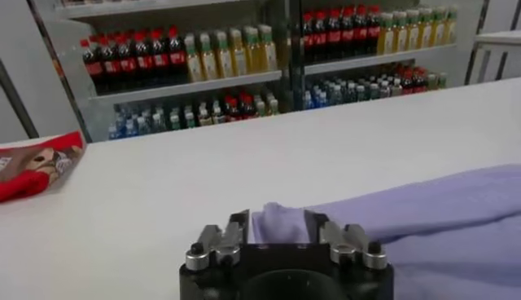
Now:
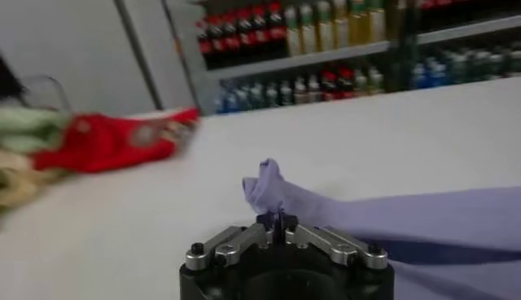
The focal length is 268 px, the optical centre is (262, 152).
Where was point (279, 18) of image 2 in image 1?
[177, 43]
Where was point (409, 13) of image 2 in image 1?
[294, 48]
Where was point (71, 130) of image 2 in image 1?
out of view
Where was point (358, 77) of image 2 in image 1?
[258, 103]
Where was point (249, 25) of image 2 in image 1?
[145, 49]
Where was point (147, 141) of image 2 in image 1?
[9, 174]
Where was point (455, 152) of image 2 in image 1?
[339, 160]
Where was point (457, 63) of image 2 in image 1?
[335, 92]
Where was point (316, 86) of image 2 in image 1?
[219, 110]
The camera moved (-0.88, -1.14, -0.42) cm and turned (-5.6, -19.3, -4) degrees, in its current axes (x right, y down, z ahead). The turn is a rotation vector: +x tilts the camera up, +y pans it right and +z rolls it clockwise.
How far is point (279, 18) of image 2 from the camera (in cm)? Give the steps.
Same point in image 1: (177, 43)
Lens distortion: small
Corrected for the turn = (177, 43) rotated by (5.6, 19.3, 4) degrees = (277, 14)
Disparity in y = 14 − 18 = -4 px, too small to triangulate
Depth by eye ≈ 116.2 cm
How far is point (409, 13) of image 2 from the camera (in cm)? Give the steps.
Same point in image 1: (294, 48)
Lens distortion: small
Corrected for the turn = (294, 48) rotated by (5.6, 19.3, 4) degrees = (407, 9)
Disparity in y = 9 − 13 = -4 px, too small to triangulate
Depth by eye ≈ 102.2 cm
